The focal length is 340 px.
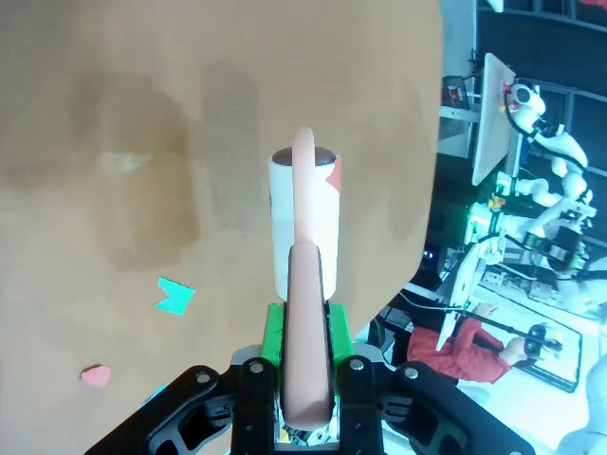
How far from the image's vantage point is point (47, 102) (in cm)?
14.9

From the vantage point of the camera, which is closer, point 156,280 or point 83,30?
point 83,30

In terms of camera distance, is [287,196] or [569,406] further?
[569,406]

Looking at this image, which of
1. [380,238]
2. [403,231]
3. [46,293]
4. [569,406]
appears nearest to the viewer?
[46,293]

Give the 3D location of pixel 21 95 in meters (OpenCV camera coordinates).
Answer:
(-0.158, -0.077, 0.134)

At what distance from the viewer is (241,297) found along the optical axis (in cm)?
32.7

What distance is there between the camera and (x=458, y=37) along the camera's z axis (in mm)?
3069

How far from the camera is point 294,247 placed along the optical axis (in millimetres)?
181

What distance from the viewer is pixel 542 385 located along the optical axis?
8.458ft

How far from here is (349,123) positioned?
38.9cm

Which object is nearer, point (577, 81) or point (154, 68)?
point (154, 68)

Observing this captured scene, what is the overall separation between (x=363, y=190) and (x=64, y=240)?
36.7 cm

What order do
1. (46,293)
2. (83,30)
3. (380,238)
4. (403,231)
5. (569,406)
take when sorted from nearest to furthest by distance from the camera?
(83,30) < (46,293) < (380,238) < (403,231) < (569,406)

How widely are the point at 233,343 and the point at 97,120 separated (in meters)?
0.25

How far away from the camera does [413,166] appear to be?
57.7cm

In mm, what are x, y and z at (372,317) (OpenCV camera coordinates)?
(128, 155, 613)

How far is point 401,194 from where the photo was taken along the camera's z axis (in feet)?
1.85

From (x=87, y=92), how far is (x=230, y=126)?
11.9cm

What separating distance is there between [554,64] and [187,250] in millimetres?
4567

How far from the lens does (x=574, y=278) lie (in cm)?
57.8

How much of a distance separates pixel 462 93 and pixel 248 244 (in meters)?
1.96

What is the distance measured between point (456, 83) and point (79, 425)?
219.0 centimetres

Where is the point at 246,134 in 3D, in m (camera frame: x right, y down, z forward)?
(-0.047, -0.082, 0.276)
